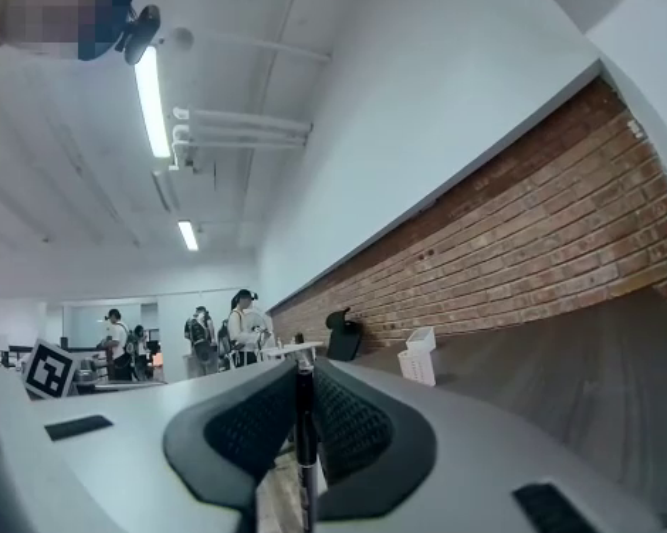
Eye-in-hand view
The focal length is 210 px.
Not the pixel distance, the real one: how far is the thin dark marker at column 305, row 451 from the point at column 449, row 173? 3.4 ft
In three-dimensional space, how far apart are the point at column 312, row 319 and the point at column 206, row 227? 10.1 ft
The thin dark marker at column 305, row 451: more than 0.6 ft from the lens or not? Write 1 for yes and 0 for no. 0
Distance from the point at column 281, row 135 to the point at column 283, row 284? 7.0 ft
With the point at column 283, row 284 as zero, what's the depth of the point at column 206, row 227? 2.2 ft
Out of the point at column 449, row 173 and the point at column 232, row 102, which is closer in? The point at column 449, row 173
